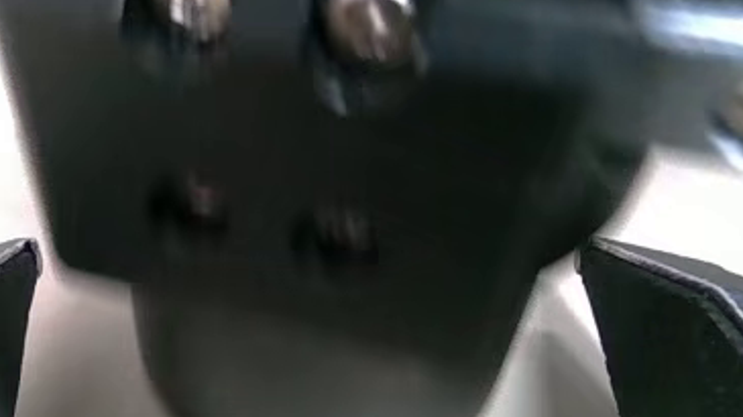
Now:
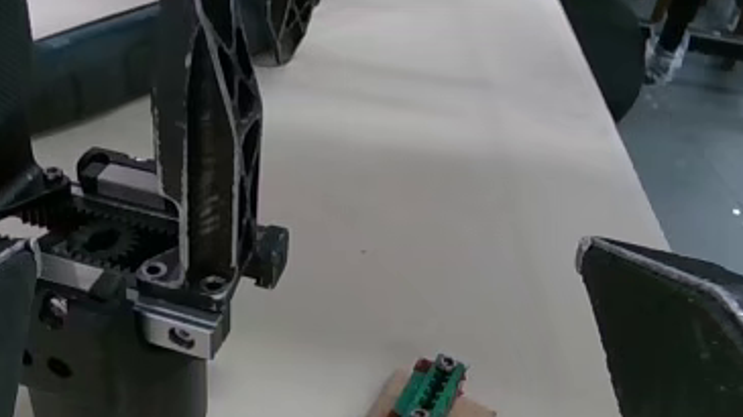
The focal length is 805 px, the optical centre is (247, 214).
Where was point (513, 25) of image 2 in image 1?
out of view
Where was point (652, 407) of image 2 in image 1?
on the gripper
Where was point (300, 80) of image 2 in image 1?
out of view
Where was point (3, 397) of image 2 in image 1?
on the gripper
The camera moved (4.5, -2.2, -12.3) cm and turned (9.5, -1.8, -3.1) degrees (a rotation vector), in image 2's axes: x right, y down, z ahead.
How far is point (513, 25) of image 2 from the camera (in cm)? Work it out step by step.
Match in image 1: out of view, so can't triangulate
Depth by eye ≈ 44.5 cm
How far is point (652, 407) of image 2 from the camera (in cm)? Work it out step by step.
Match in image 1: it moves with the camera, so can't triangulate
Depth by eye ≈ 8.5 cm
